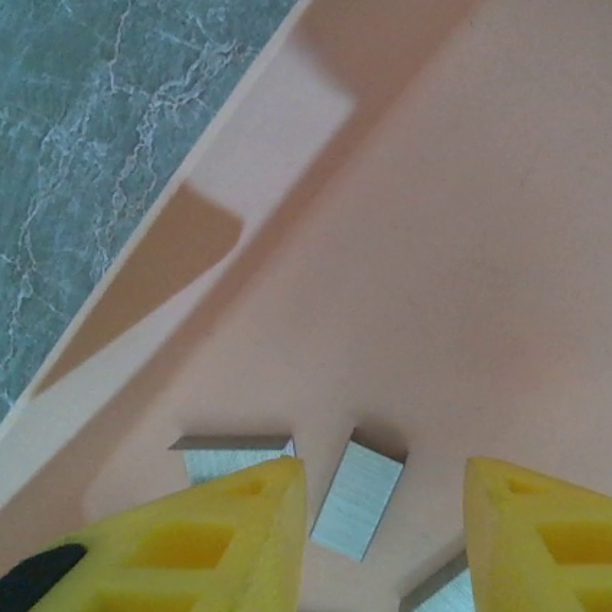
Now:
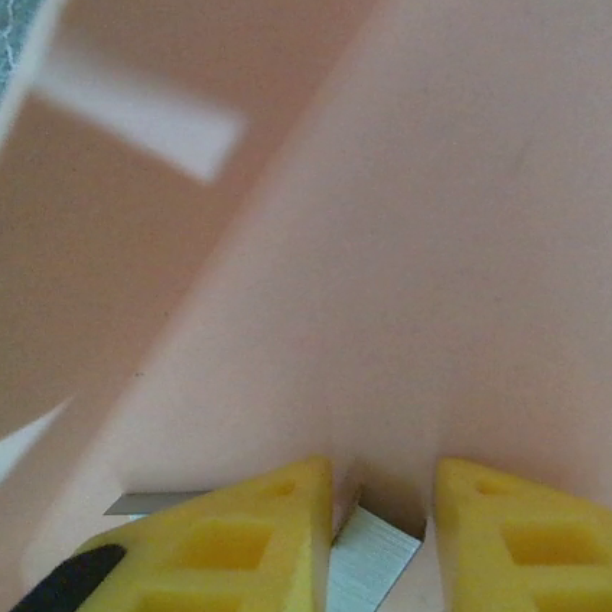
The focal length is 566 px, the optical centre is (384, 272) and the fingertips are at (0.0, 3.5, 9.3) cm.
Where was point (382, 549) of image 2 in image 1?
[377, 474]
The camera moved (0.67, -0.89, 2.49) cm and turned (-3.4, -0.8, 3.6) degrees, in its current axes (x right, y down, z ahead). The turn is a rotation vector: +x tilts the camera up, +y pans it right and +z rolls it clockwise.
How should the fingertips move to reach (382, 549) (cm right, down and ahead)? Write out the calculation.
Match in image 1: (377, 474)
Lens distortion: small
Without the rotation = (377, 474) rotated by (3.4, 0.8, -3.6) degrees = (396, 437)
Parallax in y = 437 − 549 = -112 px
Pixels from centre = 437 − 272 = 165 px
Depth = (focal length × move down − pixels from centre × move ahead) / parallax = (566 × (-0.89) − 165 × 2.49) / (-112) = (-503.74 − 410.85) / (-112) = -914.59 / (-112) = 8.2 cm
Right of the camera = (x − centre x) × depth / focal length = (382 − 384) × 8.2 / 566 = 0.0 cm
Down from the camera = (y − centre y) × depth / focal length = (549 − 272) × 8.2 / 566 = 4.0 cm
From the fingertips = (right, down, depth) − fingertips = (0.0, 4.0, 8.2) − (0.0, 3.5, 9.3) = (0.0, 0.5, -1.1) cm
Is that point where the fingertips would close? yes
